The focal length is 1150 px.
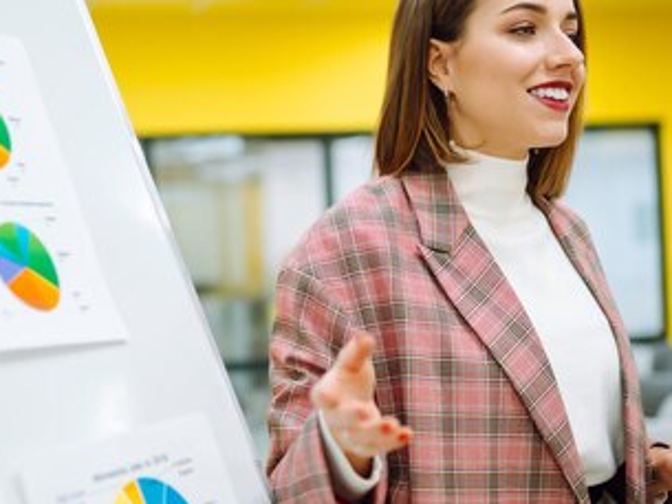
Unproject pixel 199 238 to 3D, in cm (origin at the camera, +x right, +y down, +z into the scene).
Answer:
(-94, -9, 782)

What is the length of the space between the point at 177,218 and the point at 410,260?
6473 millimetres

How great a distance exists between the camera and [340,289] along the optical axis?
1.30 meters

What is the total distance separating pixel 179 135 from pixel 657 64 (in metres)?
3.58

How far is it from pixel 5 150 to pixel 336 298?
1.42ft

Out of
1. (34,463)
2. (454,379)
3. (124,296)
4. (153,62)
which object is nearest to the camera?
(34,463)

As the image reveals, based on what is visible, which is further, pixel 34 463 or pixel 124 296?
pixel 124 296

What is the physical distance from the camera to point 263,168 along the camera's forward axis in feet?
26.1

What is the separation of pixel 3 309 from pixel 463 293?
61cm

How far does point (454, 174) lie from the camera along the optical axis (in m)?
1.50

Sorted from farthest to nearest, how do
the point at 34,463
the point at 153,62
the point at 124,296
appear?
the point at 153,62, the point at 124,296, the point at 34,463

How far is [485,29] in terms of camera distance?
145 centimetres

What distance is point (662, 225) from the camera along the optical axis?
28.1 feet

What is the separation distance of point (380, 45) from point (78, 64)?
7059 millimetres

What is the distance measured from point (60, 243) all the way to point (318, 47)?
23.1ft

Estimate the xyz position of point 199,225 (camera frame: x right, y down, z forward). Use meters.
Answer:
(-0.94, -0.18, 7.83)

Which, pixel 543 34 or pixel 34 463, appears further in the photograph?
pixel 543 34

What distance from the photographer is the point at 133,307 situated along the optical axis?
1.09 m

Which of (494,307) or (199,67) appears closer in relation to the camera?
(494,307)

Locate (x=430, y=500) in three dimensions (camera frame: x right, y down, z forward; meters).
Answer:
(0.11, 0.28, 1.30)

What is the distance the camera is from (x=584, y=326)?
147 centimetres

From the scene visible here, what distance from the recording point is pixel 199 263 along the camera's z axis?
7.79 meters

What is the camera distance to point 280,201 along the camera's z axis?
7.99 metres
